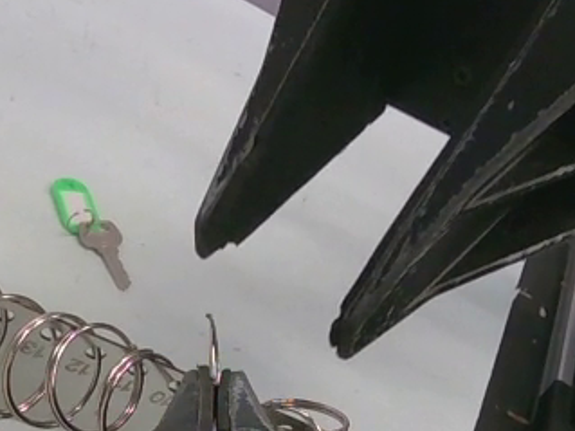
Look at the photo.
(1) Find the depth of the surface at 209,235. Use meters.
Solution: 0.160 m
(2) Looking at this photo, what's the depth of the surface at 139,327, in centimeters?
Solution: 36.2 cm
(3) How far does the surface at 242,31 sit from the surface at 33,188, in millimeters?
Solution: 341 mm
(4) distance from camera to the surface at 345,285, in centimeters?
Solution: 45.6 cm
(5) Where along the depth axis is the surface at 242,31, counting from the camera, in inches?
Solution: 27.4 in
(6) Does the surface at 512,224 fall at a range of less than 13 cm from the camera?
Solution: Nope
